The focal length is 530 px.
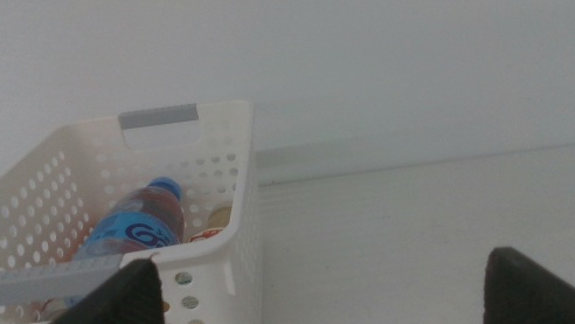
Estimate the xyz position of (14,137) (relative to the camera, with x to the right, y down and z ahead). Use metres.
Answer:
(-0.320, -0.029, 0.638)

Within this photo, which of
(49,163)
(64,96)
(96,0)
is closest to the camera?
(49,163)

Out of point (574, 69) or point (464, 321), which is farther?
point (574, 69)

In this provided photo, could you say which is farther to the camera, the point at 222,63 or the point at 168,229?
the point at 222,63

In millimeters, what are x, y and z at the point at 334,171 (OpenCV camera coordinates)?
(60, 12, 670)

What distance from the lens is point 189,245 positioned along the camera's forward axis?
0.882 feet

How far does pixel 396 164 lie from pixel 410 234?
0.160 m

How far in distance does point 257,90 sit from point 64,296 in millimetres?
392

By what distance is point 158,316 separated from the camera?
4.54 inches

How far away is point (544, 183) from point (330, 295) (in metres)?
0.288

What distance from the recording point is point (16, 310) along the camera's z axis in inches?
11.25

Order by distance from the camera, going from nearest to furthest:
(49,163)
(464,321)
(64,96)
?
(464,321)
(49,163)
(64,96)

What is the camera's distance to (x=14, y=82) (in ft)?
2.001

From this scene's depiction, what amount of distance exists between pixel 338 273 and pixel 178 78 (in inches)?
11.50

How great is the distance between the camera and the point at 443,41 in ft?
1.974

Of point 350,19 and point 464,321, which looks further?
point 350,19

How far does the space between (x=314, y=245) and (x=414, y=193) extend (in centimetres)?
14.1

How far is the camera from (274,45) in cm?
60.0

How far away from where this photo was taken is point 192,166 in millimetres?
533

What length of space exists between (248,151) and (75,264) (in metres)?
0.139

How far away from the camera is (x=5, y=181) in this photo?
39.4 cm

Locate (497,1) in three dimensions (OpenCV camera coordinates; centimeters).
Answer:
(23.4, -17.9, 58.3)

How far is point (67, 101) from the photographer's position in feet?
2.039
